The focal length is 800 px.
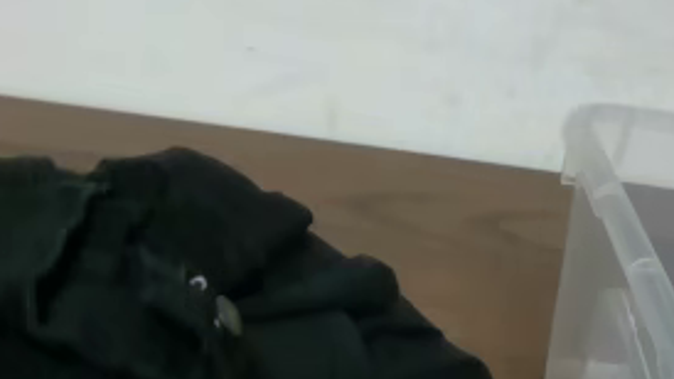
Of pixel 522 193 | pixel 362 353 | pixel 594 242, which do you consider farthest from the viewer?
pixel 522 193

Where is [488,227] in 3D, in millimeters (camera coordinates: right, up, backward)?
(102, -26, -526)

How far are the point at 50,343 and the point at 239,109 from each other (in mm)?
368

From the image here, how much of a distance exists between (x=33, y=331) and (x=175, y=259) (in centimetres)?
5.9

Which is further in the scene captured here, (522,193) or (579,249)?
(522,193)

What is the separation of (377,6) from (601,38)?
6.44 inches

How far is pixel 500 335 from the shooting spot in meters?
0.416

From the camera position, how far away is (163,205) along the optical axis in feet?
1.138

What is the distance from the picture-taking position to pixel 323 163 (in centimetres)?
59.4

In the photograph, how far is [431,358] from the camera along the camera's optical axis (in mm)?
345

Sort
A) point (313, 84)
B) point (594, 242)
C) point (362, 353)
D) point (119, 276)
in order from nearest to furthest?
point (594, 242) → point (119, 276) → point (362, 353) → point (313, 84)

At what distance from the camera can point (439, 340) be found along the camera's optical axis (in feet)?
1.201

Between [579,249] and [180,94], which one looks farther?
[180,94]

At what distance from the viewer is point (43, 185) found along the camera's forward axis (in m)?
0.335

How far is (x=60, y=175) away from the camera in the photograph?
0.344 metres

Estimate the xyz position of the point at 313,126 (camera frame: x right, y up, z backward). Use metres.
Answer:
(-0.016, 0.047, -0.634)

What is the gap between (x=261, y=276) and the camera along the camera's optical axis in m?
0.356

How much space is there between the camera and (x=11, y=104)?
0.641 m

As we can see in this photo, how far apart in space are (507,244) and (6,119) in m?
0.372

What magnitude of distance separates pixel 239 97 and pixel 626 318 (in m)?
0.445

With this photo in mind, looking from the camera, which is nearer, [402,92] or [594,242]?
[594,242]

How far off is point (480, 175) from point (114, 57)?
288mm

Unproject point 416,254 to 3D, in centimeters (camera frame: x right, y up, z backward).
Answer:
(5.0, -4.0, -48.6)
